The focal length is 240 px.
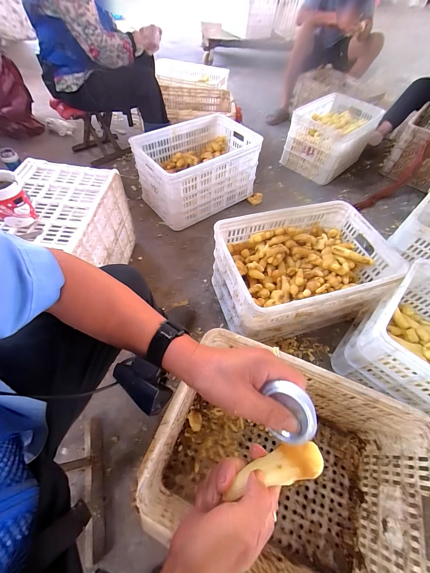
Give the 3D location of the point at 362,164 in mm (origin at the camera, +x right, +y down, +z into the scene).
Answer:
(986, -815, 1588)

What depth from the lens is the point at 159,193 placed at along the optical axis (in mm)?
1075

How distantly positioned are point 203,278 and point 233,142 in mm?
778

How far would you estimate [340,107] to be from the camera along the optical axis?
1502mm

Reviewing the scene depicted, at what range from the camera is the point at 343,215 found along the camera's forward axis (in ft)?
2.89

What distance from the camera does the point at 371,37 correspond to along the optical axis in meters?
1.62

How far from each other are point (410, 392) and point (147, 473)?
0.68 m

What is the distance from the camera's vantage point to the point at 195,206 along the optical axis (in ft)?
3.64

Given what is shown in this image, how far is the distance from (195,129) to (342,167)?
91.4 cm

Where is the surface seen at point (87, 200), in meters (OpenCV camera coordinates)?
(-0.385, -0.258, 0.715)

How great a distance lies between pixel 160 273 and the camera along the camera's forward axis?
3.257 ft

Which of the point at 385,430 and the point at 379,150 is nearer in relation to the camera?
the point at 385,430

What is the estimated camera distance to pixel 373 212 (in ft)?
4.35

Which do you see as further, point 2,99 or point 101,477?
point 2,99

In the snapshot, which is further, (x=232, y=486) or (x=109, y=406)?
(x=109, y=406)

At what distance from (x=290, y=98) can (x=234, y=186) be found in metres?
1.48

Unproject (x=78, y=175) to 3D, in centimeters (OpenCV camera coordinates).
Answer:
(-44.2, -35.8, 76.7)

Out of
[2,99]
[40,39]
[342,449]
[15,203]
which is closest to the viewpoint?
[15,203]

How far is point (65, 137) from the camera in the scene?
155.2 centimetres

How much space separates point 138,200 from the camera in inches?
48.83

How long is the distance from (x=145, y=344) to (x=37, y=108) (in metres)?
1.97

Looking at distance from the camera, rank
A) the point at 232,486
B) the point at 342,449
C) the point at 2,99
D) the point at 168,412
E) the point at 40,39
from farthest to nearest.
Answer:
1. the point at 2,99
2. the point at 40,39
3. the point at 342,449
4. the point at 168,412
5. the point at 232,486

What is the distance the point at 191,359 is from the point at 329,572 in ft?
2.24
